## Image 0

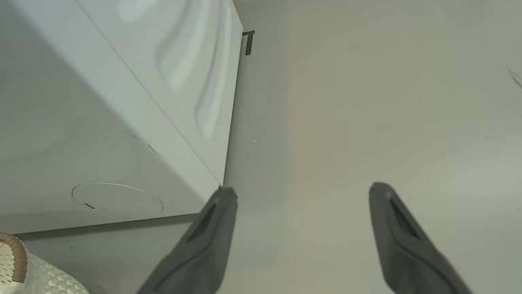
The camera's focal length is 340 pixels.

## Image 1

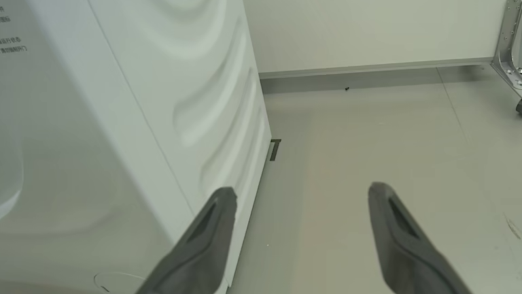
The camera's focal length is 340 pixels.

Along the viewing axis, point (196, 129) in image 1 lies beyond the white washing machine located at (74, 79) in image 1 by 16.7 cm.
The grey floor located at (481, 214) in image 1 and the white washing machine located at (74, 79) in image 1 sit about 60.4 cm from each other.
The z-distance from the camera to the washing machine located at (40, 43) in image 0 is 24.9 cm.
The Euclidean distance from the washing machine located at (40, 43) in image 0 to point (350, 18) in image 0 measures 55.2 cm.
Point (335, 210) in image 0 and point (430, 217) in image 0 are 11.8 cm apart.
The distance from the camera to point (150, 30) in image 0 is 37.5 cm.
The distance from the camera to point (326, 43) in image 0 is 62.9 cm.
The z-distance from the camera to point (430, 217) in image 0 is 38.7 cm.
